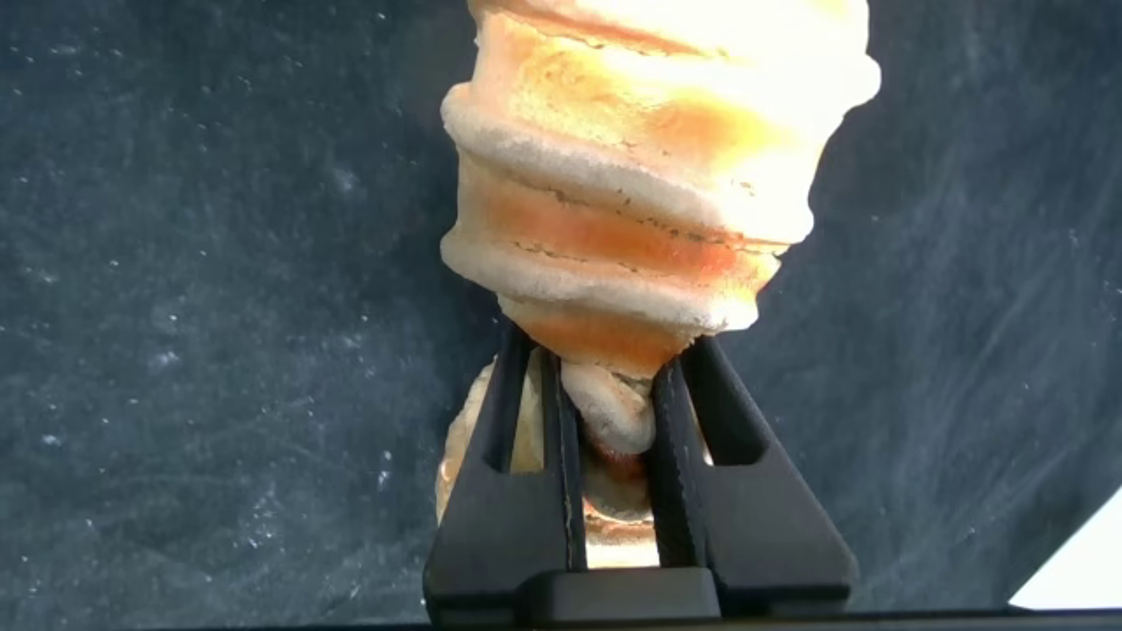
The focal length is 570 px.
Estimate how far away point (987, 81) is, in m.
0.221
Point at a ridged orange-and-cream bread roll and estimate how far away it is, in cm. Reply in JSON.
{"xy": [644, 114], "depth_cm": 6.5}
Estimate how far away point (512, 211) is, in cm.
7.4
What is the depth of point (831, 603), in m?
0.064
